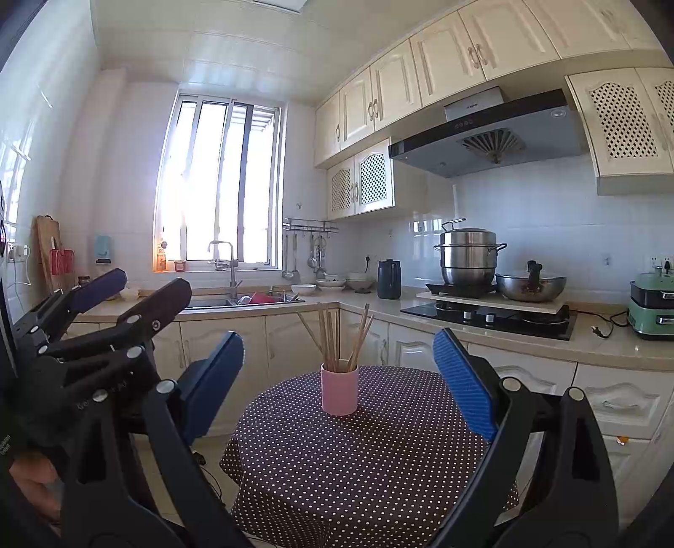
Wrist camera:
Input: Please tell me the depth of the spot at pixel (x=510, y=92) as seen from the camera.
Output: 0.74 meters.
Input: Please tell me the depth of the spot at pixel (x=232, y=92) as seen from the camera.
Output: 1.58 meters.
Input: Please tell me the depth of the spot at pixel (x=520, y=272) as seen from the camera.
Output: 0.80 meters.
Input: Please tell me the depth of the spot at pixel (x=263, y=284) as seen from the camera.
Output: 1.72 meters.
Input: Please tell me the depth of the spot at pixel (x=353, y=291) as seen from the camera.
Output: 1.82 meters.
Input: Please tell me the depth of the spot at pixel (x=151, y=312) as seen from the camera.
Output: 0.10 meters.
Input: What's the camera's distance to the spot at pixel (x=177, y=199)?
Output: 1.47 meters.
